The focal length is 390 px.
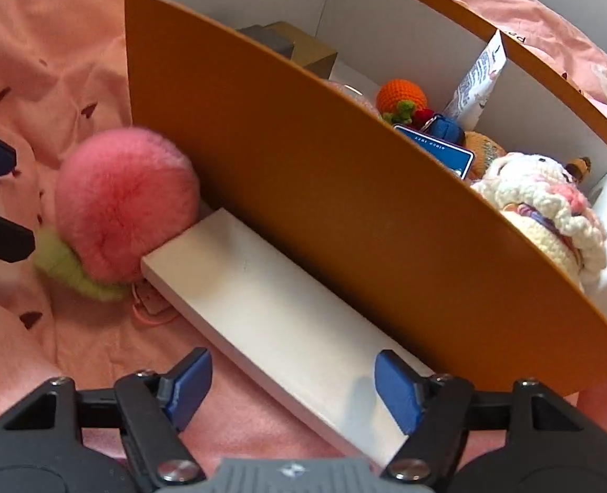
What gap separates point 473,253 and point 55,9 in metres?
0.319

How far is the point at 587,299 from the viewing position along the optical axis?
11.4cm

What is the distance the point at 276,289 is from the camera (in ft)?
0.615

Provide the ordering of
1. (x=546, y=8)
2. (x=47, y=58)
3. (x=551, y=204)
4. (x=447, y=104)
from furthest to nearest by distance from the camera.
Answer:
1. (x=546, y=8)
2. (x=447, y=104)
3. (x=47, y=58)
4. (x=551, y=204)

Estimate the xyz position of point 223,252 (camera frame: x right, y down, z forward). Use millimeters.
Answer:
(-40, 3, 193)

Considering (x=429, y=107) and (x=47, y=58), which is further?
(x=429, y=107)

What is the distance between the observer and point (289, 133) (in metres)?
0.161

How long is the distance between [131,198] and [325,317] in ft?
0.352

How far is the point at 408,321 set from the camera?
18.4 cm

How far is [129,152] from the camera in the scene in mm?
176

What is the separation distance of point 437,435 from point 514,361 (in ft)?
0.370

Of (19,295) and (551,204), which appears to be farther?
(19,295)

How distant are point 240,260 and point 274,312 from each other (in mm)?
32

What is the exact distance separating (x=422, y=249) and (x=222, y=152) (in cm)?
11.2

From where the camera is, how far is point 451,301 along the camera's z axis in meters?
0.158

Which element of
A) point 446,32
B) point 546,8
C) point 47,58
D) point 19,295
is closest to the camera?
point 19,295

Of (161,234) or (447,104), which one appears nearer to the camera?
(161,234)

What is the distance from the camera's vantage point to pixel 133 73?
0.205 meters

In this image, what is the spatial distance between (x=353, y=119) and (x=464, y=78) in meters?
0.214

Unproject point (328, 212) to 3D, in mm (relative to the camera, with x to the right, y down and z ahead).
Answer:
(11, -15, 175)

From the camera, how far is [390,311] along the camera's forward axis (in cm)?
18.8

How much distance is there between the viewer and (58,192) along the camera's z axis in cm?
17.2

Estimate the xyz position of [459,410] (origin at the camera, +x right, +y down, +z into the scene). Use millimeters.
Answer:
(34, 35, 75)
